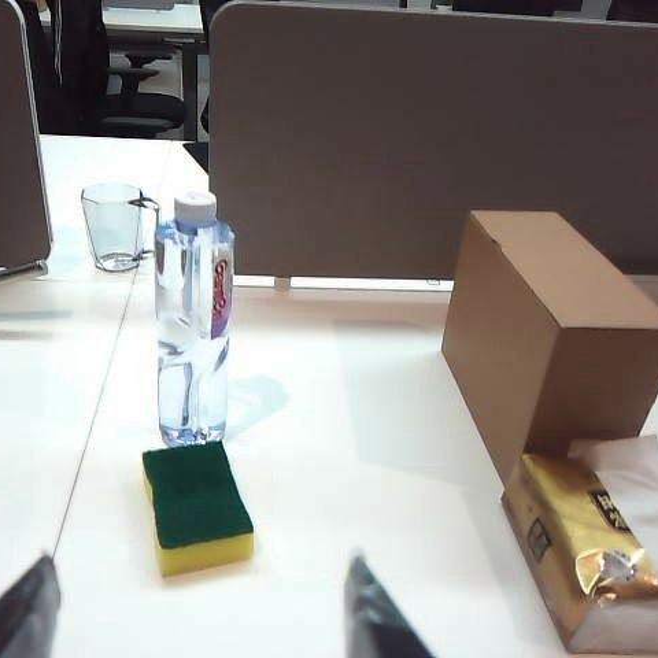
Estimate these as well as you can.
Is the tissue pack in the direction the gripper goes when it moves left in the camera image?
no

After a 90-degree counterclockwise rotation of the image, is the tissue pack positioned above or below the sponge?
above

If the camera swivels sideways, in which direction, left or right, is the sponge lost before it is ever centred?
right

